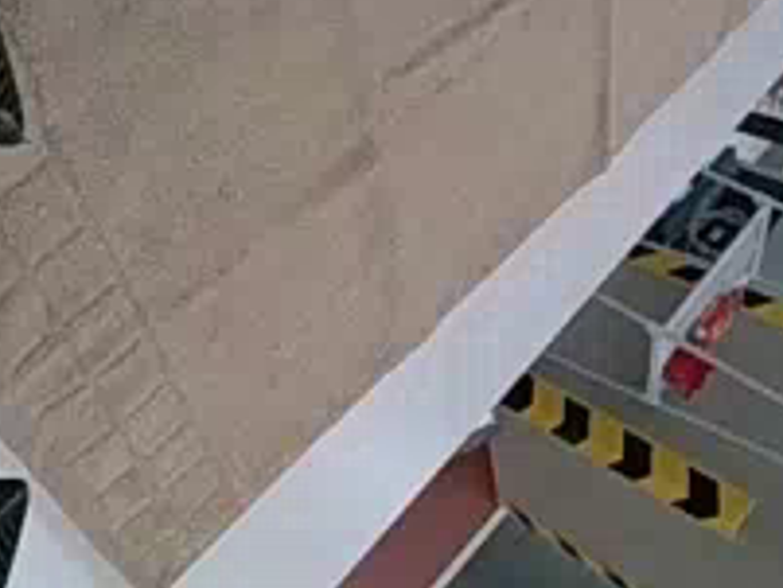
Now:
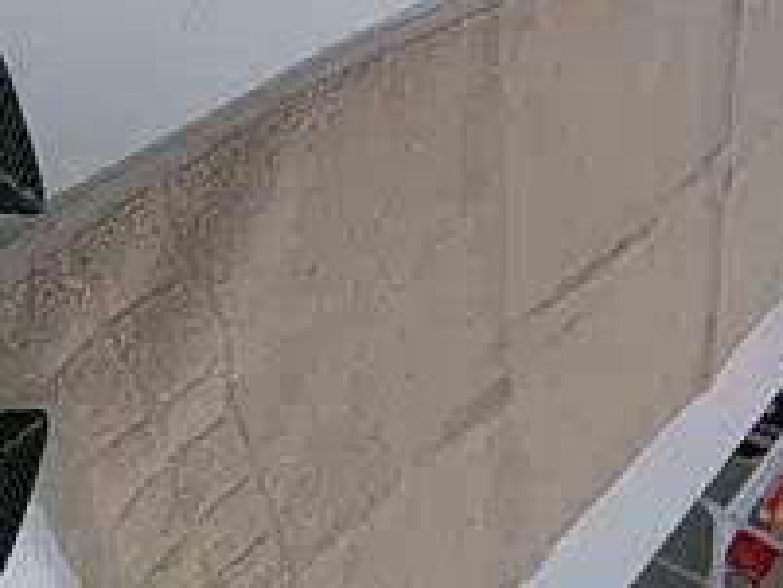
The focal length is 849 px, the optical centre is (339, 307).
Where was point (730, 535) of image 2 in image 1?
[667, 352]
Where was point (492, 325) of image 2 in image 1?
[349, 83]
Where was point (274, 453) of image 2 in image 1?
[110, 201]
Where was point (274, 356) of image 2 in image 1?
[96, 96]
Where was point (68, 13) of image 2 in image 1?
out of view
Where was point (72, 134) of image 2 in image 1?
out of view
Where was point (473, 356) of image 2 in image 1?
[330, 115]
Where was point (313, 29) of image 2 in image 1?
out of view
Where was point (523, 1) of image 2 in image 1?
out of view
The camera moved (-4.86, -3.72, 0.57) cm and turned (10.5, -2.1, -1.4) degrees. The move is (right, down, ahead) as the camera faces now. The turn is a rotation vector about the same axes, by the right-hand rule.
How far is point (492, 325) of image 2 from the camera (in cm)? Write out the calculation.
In image 1: (349, 83)
Lens distortion: small
With the camera's turn undone = (349, 83) rotated by (-10.5, 2.1, 1.4) degrees = (383, 244)
Disparity in x = 383 − 492 = -109 px
Pixels from centre = 383 − 339 = 44 px
Depth = (focal length × move right − pixels from centre × move ahead) ÷ disparity = (849 × (-4.86) − 44 × 0.57) ÷ (-109) = (-4126.14 − 25.08) ÷ (-109) = -4151.22 ÷ (-109) = 38.1 cm
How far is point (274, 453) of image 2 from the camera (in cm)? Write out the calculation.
In image 1: (110, 201)
Lens distortion: small
With the camera's turn undone = (110, 201) rotated by (-10.5, 2.1, 1.4) degrees = (145, 352)
Disparity in x = 145 − 274 = -129 px
Pixels from centre = 145 − 339 = -194 px
Depth = (focal length × move right − pixels from centre × move ahead) ÷ disparity = (849 × (-4.86) − (-194) × 0.57) ÷ (-129) = (-4126.14 − (-110.58)) ÷ (-129) = -4015.56 ÷ (-129) = 31.1 cm
